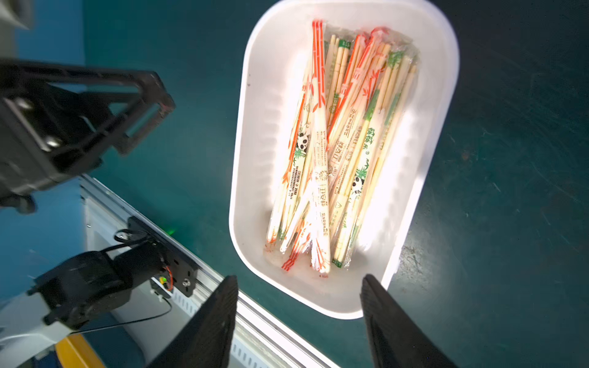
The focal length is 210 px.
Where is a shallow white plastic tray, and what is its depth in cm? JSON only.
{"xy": [275, 59], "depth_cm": 20.4}
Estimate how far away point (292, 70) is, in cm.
22.5
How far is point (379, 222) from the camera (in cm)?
21.8
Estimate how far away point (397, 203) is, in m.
0.202
